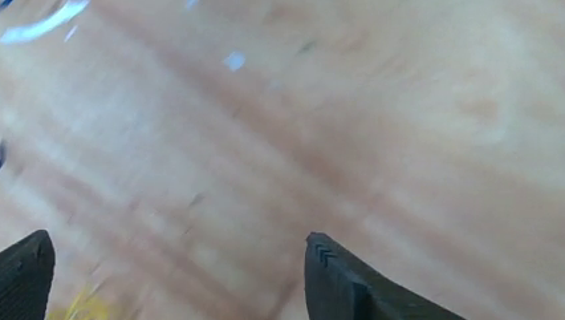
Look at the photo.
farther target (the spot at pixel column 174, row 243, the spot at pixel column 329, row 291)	the spot at pixel column 174, row 243
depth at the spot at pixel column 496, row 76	20 cm
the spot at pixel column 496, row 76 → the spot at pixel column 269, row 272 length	10 cm
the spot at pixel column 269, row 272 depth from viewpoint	20 cm
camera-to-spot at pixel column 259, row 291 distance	20 cm
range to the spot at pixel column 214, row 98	20 cm
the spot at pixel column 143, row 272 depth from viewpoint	20 cm
